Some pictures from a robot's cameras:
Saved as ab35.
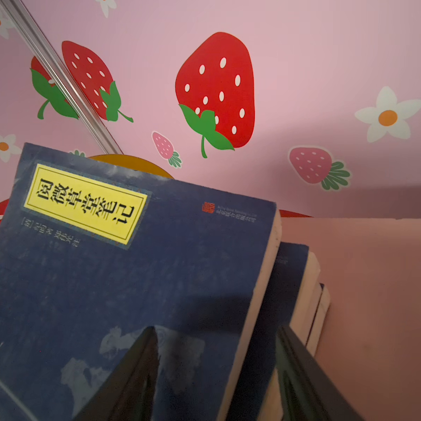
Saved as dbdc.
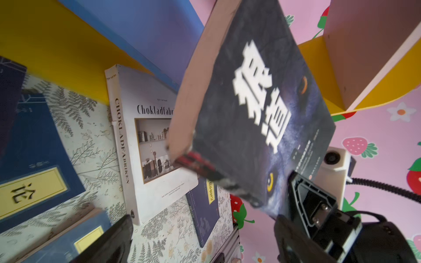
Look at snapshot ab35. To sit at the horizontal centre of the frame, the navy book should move right.
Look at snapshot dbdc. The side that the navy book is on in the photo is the left.
